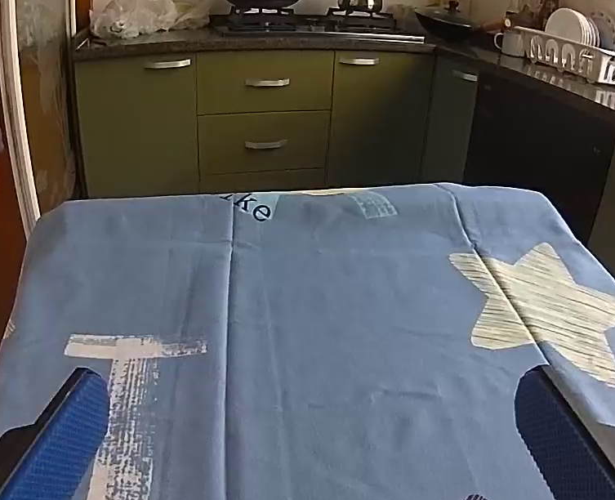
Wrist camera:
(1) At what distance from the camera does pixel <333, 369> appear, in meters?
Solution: Close to 0.38 m.
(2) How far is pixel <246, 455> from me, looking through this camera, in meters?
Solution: I'd say 0.30 m.
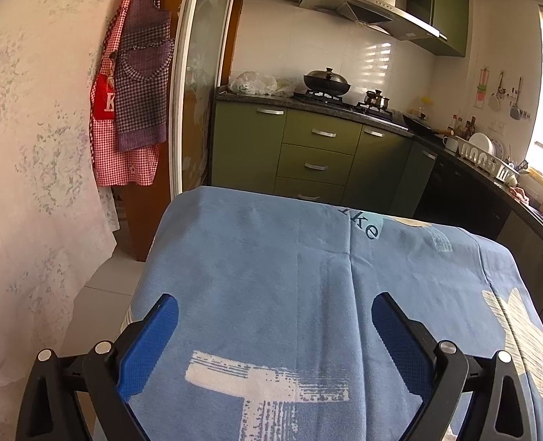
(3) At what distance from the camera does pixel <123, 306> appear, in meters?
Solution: Close to 0.86 m.
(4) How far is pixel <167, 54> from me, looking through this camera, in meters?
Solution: I'd say 0.59 m.
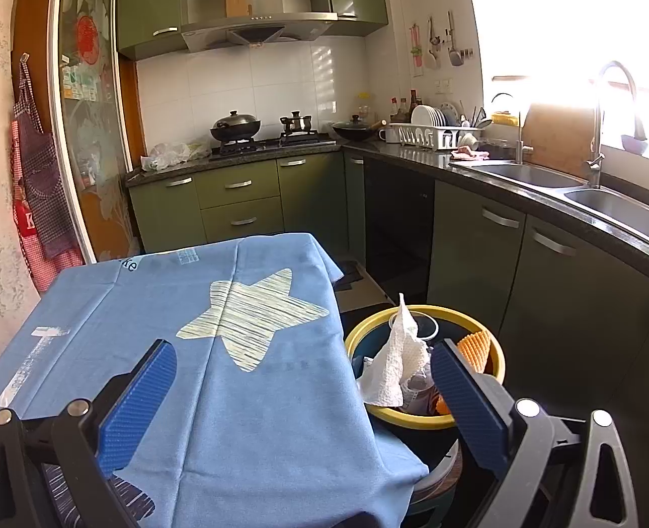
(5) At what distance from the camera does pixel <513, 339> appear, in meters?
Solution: Close to 0.72 m.
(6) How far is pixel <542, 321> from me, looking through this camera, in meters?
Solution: I'd say 0.61 m.
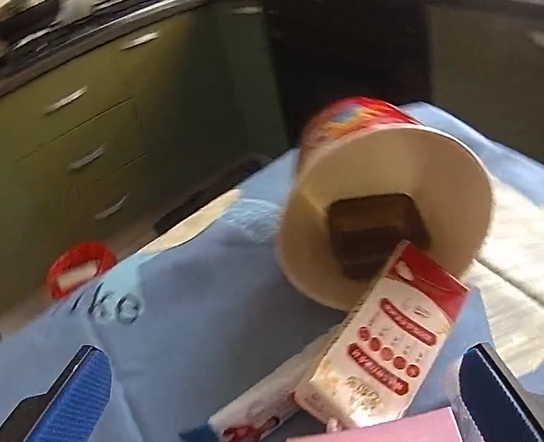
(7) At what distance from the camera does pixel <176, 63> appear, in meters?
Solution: Close to 1.45 m.
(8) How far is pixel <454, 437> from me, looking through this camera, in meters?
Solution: I'd say 0.15 m.
